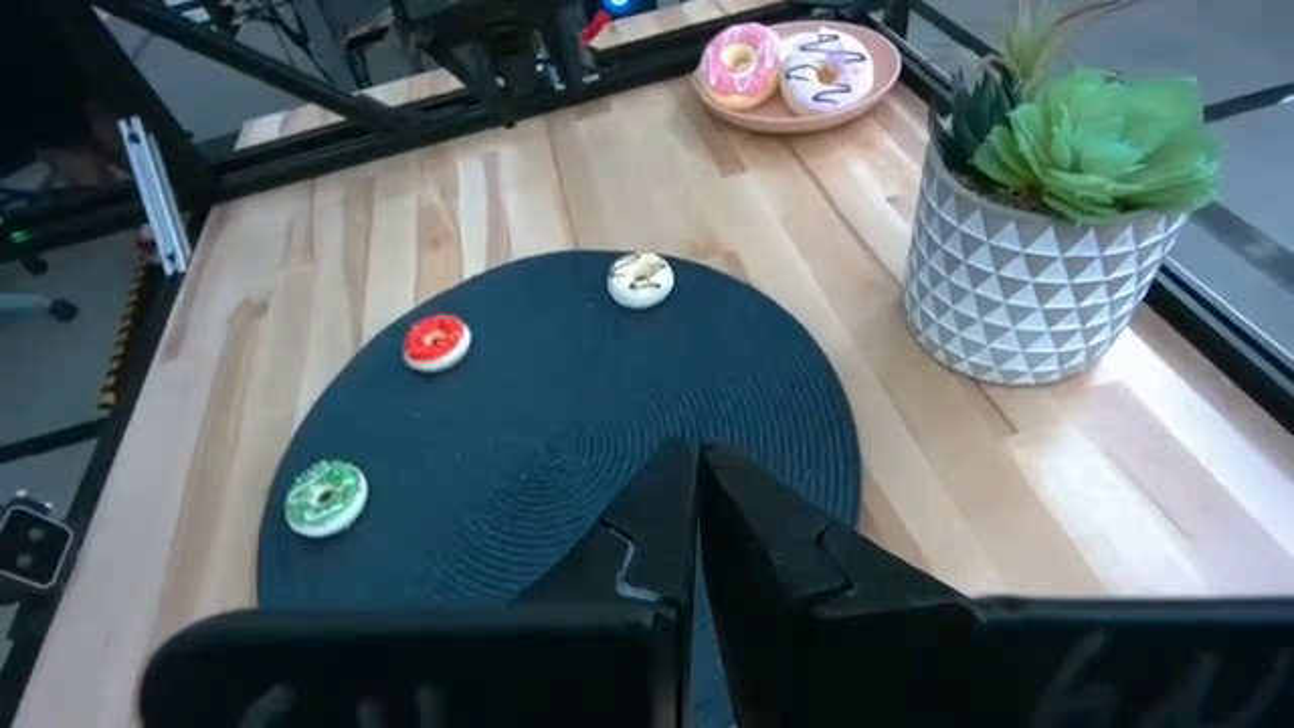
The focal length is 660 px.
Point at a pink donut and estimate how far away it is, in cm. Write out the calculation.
Location: (738, 59)
Endpoints: (700, 64), (777, 68)
Span in pixels = √((777 − 700)² + (68 − 64)²) = 77 px
Physical span ≈ 7.4 cm
Distance = focal length × physical span ÷ span in pixels = 660 × 7.4 ÷ 77 = 63.4 cm
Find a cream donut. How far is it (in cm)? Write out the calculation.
Location: (829, 79)
Endpoints: (781, 71), (872, 71)
Span in pixels = 872 − 781 = 91 px
Physical span ≈ 8.2 cm
Distance = focal length × physical span ÷ span in pixels = 660 × 8.2 ÷ 91 = 59.5 cm
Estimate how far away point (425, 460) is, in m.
0.43
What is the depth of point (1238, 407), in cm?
36.7
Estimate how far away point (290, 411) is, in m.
0.49
